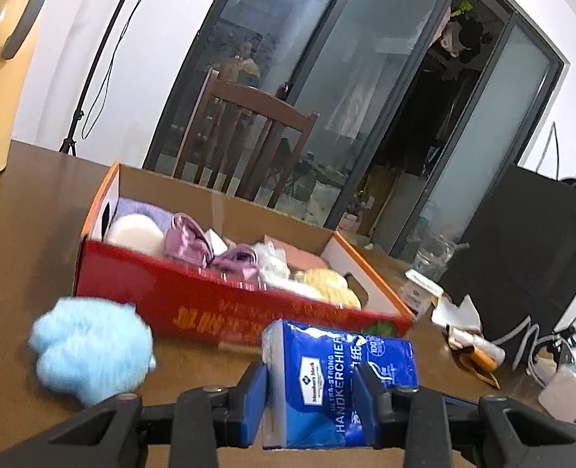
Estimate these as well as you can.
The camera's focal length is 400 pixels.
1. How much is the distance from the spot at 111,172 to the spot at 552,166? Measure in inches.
123.2 inches
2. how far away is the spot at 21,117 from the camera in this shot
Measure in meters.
1.400 meters
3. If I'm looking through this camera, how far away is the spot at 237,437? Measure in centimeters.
9.2 centimeters
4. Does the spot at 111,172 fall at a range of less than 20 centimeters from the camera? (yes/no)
no
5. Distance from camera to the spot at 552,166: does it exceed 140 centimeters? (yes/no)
yes
